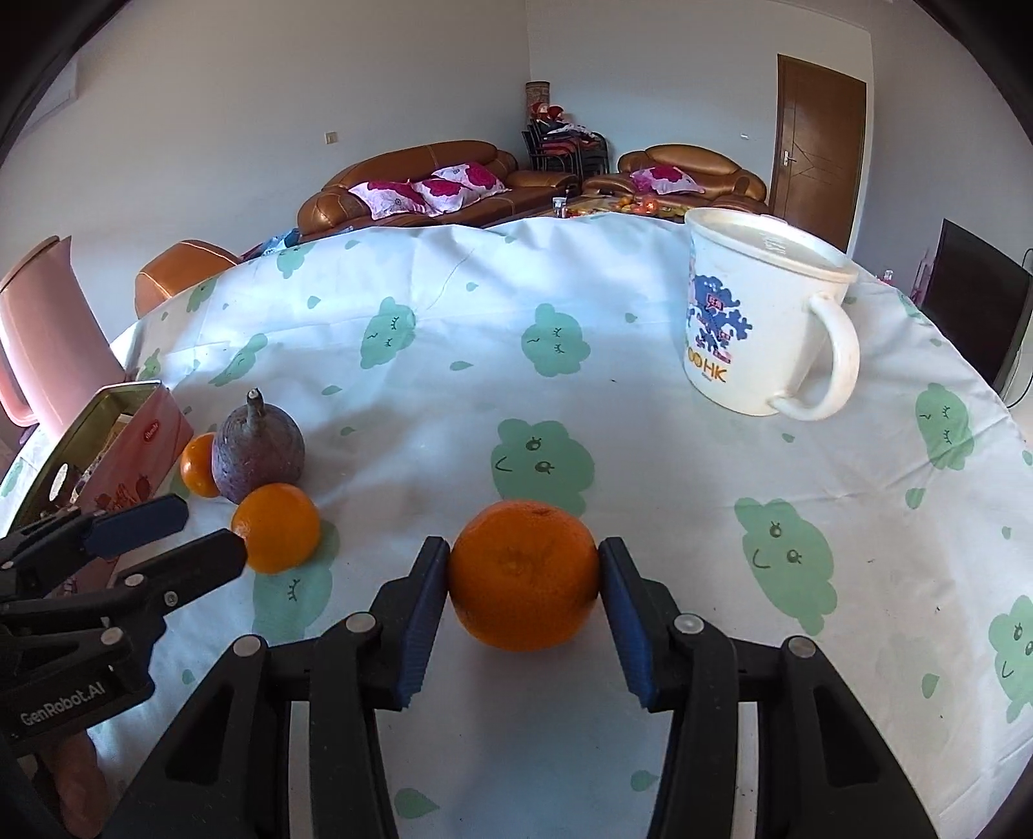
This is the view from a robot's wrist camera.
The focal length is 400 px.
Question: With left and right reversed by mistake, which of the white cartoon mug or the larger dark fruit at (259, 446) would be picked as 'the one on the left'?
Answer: The white cartoon mug.

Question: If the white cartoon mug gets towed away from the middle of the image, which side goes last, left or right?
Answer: Left.

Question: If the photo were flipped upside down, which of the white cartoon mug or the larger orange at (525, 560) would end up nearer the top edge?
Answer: The larger orange.

